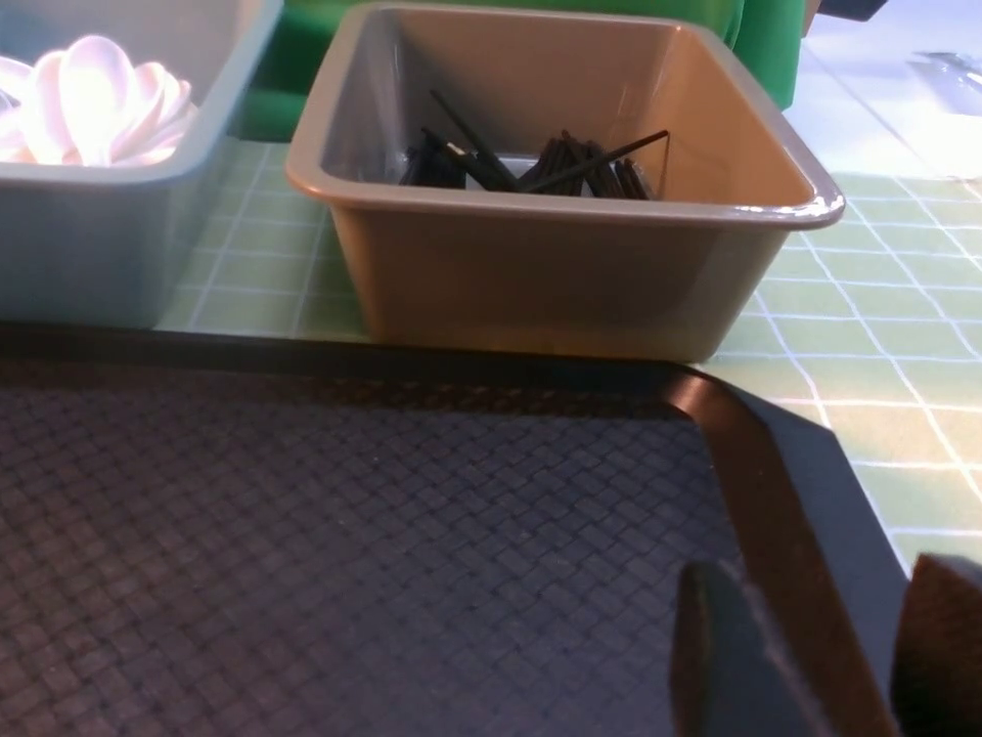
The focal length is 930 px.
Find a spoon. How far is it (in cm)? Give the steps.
Position in the image: (99, 85)
Opposite edges: (60, 100), (133, 100)
Apparent span = 133 - 60 = 73 px
Actual span ~ 3.7 cm
Distance from the camera = focal length * actual span / apparent span = 930 * 3.7 / 73 = 47.1 cm
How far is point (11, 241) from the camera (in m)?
0.381
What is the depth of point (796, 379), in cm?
42.9
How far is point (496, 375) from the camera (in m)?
0.409
